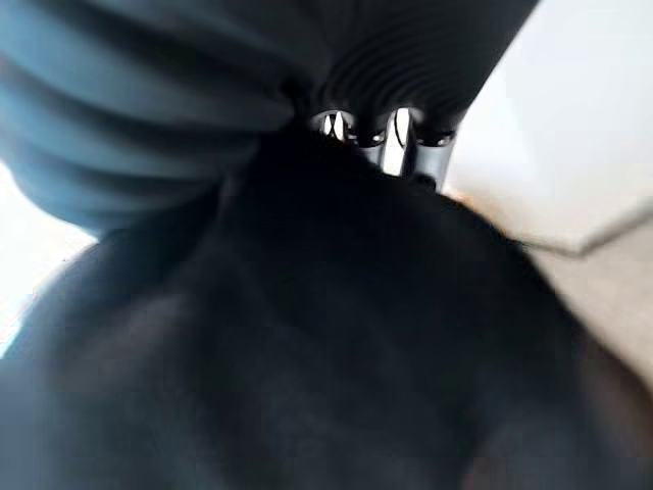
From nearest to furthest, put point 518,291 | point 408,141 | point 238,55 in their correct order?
point 238,55 < point 518,291 < point 408,141

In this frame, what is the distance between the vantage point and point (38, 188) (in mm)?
61

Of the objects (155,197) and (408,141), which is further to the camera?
(408,141)

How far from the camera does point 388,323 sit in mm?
60

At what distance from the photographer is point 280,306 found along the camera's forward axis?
0.060m

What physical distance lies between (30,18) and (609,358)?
12.6cm

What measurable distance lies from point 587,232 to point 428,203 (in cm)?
102.6

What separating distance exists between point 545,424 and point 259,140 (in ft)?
0.252

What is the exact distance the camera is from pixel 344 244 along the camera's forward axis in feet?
0.219

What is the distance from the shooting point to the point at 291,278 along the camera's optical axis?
0.206 ft

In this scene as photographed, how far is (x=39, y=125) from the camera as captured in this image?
50mm

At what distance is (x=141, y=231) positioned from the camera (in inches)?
2.65

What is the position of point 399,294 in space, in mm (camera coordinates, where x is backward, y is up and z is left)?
(-63, -7, -18)

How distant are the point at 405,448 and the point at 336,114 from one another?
3.06 inches

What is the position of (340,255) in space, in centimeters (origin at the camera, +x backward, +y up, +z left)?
(-6.5, 0.1, -0.6)

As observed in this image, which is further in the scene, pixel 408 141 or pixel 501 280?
pixel 408 141

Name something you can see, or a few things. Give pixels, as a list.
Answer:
- black garment (356,338)

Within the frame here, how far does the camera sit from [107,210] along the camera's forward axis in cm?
6.4
